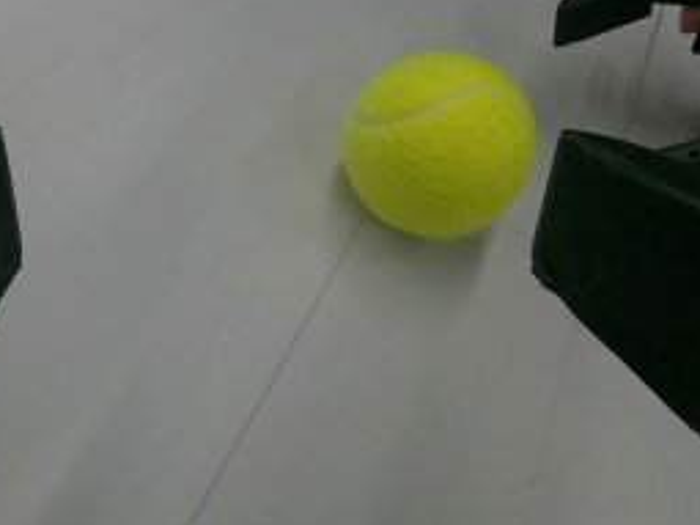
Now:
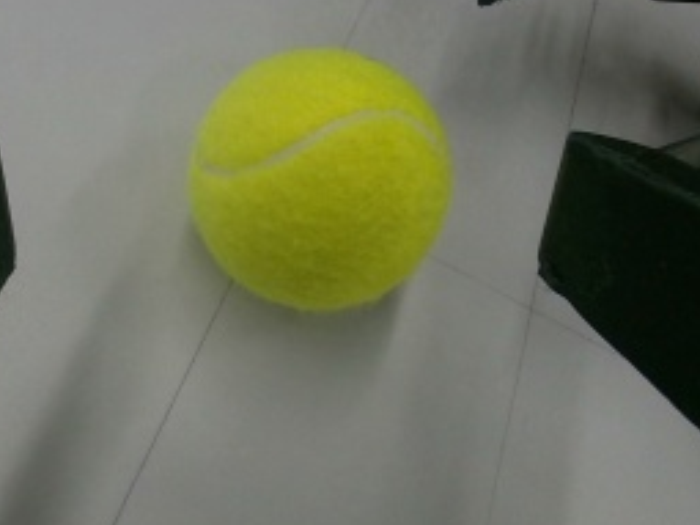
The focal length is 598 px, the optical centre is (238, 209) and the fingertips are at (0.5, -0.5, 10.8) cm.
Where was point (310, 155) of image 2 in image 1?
[446, 111]
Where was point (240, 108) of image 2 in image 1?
[393, 83]
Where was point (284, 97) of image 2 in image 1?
[427, 76]
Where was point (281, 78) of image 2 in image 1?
[424, 65]
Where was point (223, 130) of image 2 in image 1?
[381, 98]
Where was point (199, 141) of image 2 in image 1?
[357, 109]
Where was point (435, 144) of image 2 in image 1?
[528, 116]
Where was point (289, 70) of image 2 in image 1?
[430, 60]
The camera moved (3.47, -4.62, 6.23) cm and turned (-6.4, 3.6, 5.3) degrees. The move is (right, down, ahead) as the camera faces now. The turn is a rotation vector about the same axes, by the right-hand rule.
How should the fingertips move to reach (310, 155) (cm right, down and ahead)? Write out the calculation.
Match in image 1: (446, 111)
Lens distortion: small
Without the rotation = (446, 111) rotated by (6.4, -3.6, -5.3) degrees = (397, 26)
Parallax in y = 26 - 155 = -129 px
Pixels from centre = 26 - 209 = -183 px
Depth = (focal length · move down - pixels from centre · move ahead) / parallax = (598 · (-4.62) - (-183) · 6.23) / (-129) = (-2762.76 - (-1140.09)) / (-129) = -1622.67 / (-129) = 12.6 cm
Right of the camera = (x - centre x) · depth / focal length = (310 - 238) · 12.6 / 598 = 1.5 cm
Down from the camera = (y - centre y) · depth / focal length = (155 - 209) · 12.6 / 598 = -1.1 cm
From the fingertips = (right, down, depth) - fingertips = (1.5, -1.1, 12.6) - (0.5, -0.5, 10.8) = (1.0, -0.6, 1.8) cm
If I closed now, would that point be between the fingertips? no
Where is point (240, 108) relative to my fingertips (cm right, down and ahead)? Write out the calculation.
Match in image 1: (393, 83)
Lens distortion: small
Without the rotation = (393, 83) rotated by (6.4, -3.6, -5.3) degrees = (342, 1)
Parallax in y = 1 - 108 = -107 px
Pixels from centre = 1 - 209 = -208 px
Depth = (focal length · move down - pixels from centre · move ahead) / parallax = (598 · (-4.62) - (-208) · 6.23) / (-107) = (-2762.76 - (-1295.84)) / (-107) = -1466.92 / (-107) = 13.7 cm
Right of the camera = (x - centre x) · depth / focal length = (240 - 238) · 13.7 / 598 = 0.0 cm
Down from the camera = (y - centre y) · depth / focal length = (108 - 209) · 13.7 / 598 = -2.3 cm
From the fingertips = (right, down, depth) - fingertips = (0.0, -2.3, 13.7) - (0.5, -0.5, 10.8) = (-0.5, -1.8, 2.9) cm
If I closed now, would that point be between the fingertips? no
